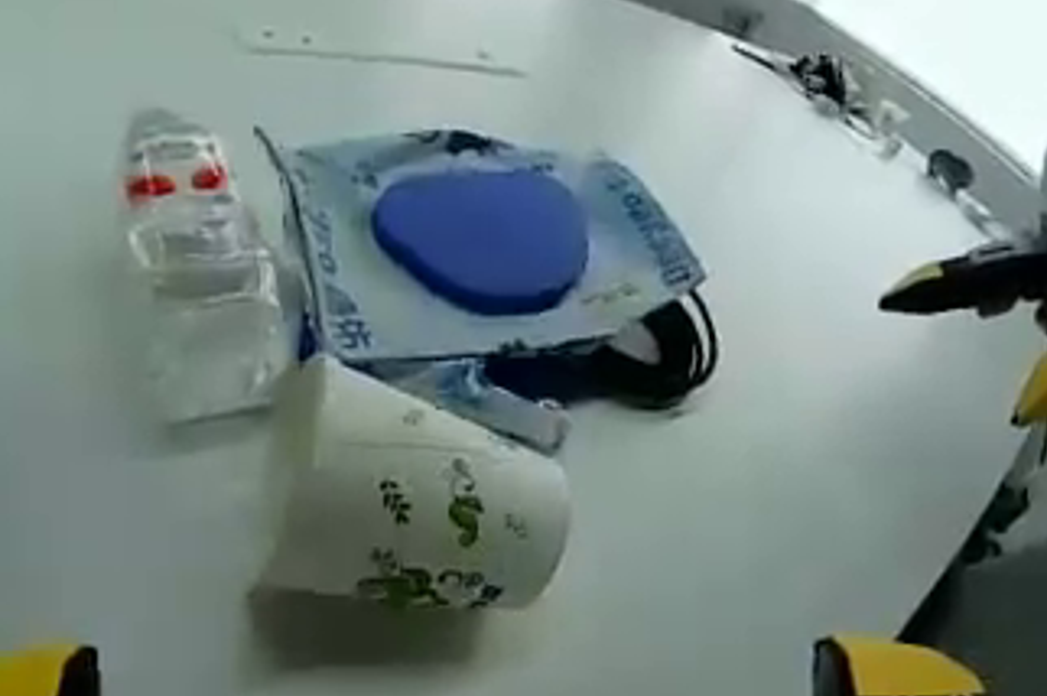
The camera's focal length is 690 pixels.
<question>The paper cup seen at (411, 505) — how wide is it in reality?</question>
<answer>5.9 centimetres</answer>
